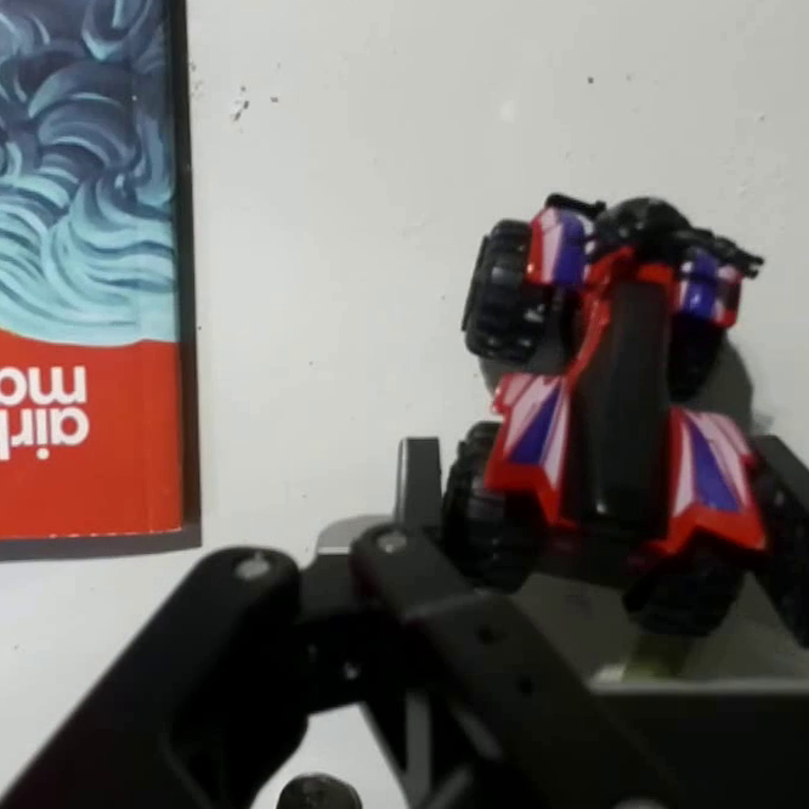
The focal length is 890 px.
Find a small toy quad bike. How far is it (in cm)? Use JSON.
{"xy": [600, 497], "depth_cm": 13.6}
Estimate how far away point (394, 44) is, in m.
0.206
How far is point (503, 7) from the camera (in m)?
0.206
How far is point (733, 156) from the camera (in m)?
0.209
